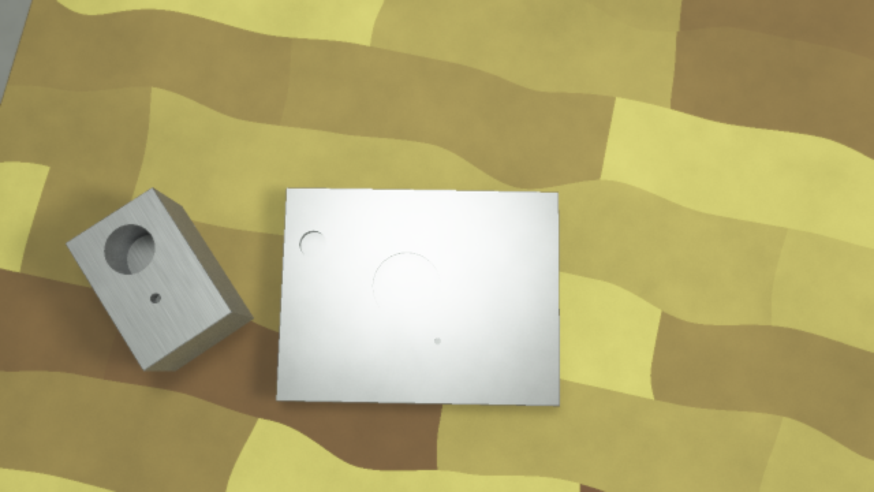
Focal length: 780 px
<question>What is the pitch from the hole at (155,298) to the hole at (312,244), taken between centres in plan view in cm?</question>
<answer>About 9 centimetres.</answer>
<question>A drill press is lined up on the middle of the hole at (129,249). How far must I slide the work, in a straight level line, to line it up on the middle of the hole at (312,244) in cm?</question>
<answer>About 10 centimetres.</answer>
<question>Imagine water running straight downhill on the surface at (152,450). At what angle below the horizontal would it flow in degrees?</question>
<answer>About 0 deg.</answer>
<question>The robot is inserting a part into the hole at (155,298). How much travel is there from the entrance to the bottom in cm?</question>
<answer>About 1 centimetre.</answer>
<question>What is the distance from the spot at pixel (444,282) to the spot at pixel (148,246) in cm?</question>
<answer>About 18 centimetres.</answer>
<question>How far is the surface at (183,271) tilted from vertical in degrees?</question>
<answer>About 90 deg.</answer>
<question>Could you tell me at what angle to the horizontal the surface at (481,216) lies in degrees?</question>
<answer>About 0 deg.</answer>
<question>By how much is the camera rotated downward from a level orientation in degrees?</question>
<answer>About 81 deg.</answer>
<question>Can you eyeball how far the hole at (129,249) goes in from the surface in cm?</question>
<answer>About 3 centimetres.</answer>
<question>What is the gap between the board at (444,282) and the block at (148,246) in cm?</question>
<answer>About 2 centimetres.</answer>
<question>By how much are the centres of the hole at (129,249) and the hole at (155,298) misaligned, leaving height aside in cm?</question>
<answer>About 3 centimetres.</answer>
